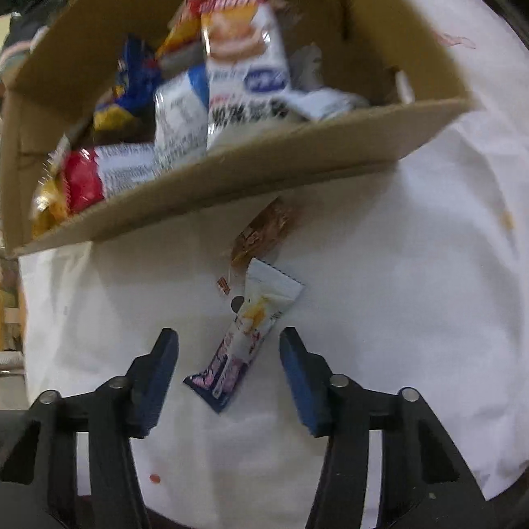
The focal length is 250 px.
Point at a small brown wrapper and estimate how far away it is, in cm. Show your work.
Position in the image: (265, 229)
Edge pixels: (231, 266), (293, 204)
Apparent size = sqrt((293 - 231)^2 + (266 - 204)^2) = 88 px
True size: about 5.0 cm
Distance from the camera = focal length * true size / apparent size = 250 * 5.0 / 88 = 14.2 cm
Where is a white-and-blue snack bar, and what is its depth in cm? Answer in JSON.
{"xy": [245, 337], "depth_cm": 12.9}
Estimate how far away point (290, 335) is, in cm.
10.8
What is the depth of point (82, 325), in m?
0.217
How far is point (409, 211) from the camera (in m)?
0.105
